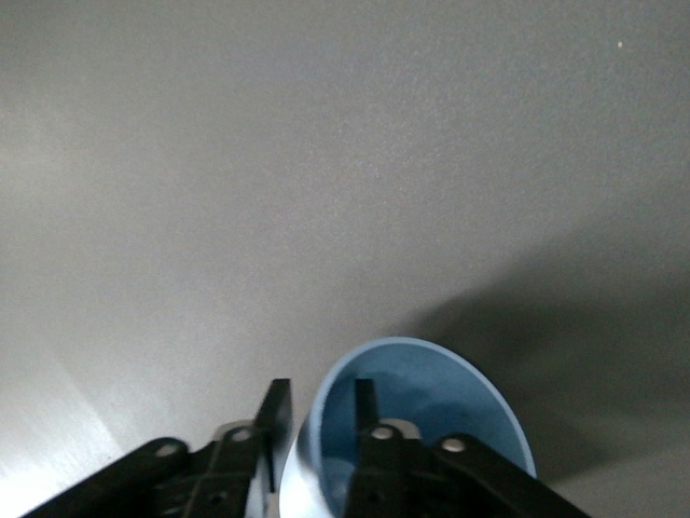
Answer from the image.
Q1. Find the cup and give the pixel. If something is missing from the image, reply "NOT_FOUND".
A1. (432, 405)

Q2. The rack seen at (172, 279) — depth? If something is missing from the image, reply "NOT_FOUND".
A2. NOT_FOUND

